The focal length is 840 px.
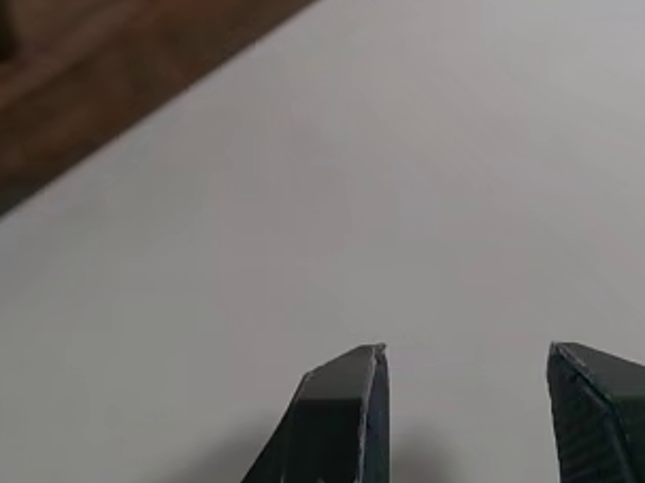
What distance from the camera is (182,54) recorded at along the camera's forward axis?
0.536 ft

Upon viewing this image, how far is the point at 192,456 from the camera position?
0.382 ft

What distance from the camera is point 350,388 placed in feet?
0.274

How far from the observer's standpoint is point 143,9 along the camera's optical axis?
152 millimetres

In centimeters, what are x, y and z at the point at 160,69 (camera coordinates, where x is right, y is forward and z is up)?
(-2.9, 16.0, 3.2)

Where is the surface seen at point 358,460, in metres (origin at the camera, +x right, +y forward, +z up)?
(0.003, 0.072, -0.019)

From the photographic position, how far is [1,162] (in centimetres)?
13.7

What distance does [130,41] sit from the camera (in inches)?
5.90

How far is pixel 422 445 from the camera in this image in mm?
114

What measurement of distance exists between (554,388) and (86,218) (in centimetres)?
9.1

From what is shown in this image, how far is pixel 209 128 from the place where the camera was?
16.9 cm

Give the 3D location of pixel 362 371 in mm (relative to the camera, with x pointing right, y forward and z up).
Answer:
(4, 88, -14)

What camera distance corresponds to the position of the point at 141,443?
119 millimetres
